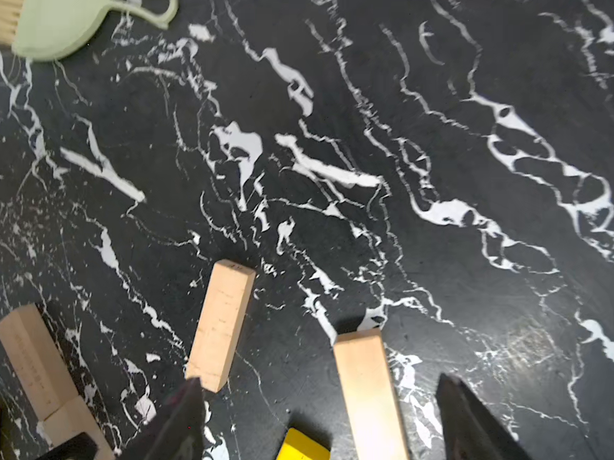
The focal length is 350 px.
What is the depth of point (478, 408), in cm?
7.7
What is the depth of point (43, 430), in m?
0.273
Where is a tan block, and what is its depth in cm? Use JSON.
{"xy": [365, 377], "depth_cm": 21.0}
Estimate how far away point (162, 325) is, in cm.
25.4
